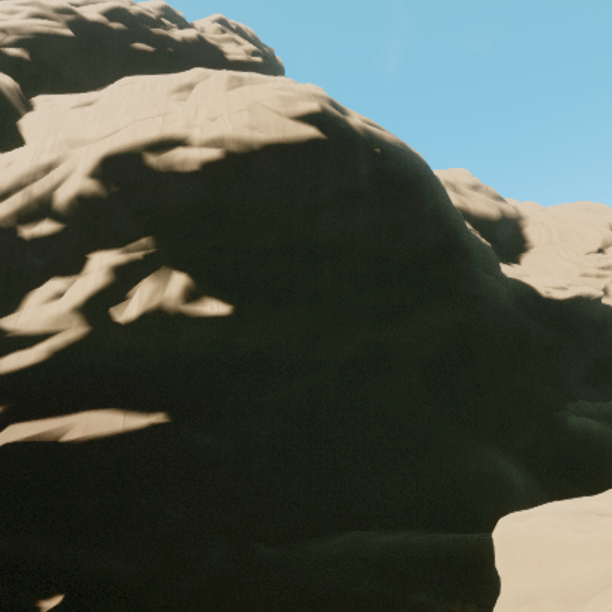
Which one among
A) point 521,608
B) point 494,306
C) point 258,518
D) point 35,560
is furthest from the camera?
point 494,306

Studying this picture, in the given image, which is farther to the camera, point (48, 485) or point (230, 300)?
point (230, 300)

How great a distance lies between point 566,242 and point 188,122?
2176 inches

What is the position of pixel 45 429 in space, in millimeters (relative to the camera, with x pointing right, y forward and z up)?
(-10990, 22066, -5242)

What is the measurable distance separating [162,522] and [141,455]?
11.7 ft

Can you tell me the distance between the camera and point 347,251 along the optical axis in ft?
111

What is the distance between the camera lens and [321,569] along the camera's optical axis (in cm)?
2614

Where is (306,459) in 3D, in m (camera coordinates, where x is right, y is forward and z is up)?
(0.16, 26.50, -8.31)

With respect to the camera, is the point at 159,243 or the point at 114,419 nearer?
the point at 114,419

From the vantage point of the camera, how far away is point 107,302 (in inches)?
1032

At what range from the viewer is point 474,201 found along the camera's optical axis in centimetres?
6877

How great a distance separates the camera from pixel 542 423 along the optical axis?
36.7 m

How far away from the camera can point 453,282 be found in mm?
36680

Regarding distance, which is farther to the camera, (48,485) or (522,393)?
(522,393)

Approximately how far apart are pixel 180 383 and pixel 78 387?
4.64 m

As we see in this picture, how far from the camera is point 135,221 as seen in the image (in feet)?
92.1

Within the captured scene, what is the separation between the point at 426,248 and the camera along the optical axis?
37.4 meters

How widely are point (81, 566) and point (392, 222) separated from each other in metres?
27.5

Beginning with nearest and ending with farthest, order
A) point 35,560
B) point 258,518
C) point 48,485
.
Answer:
1. point 35,560
2. point 48,485
3. point 258,518

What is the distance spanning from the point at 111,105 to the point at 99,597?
1235 inches

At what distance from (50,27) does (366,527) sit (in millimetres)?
47880

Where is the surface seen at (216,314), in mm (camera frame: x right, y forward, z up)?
(-4511, 25624, -374)

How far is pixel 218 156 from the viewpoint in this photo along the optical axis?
91.9 feet
